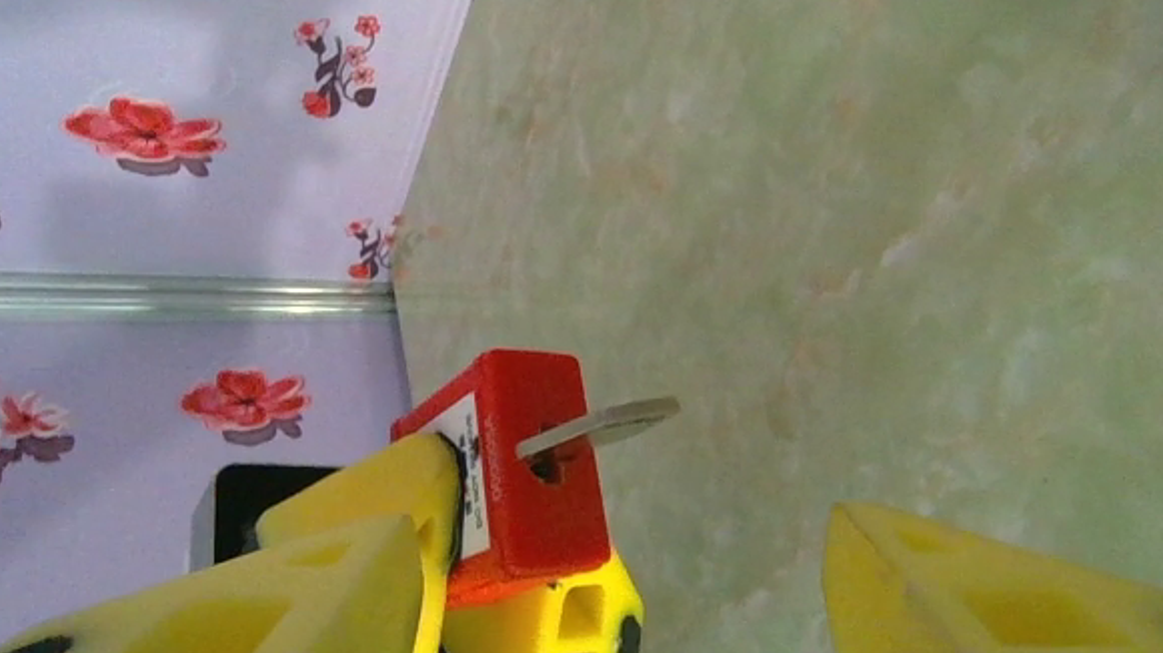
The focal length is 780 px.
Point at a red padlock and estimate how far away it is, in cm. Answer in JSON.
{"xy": [533, 523], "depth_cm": 12.7}
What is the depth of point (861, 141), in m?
0.274
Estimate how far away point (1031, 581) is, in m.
0.069
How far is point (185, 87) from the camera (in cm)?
64.2
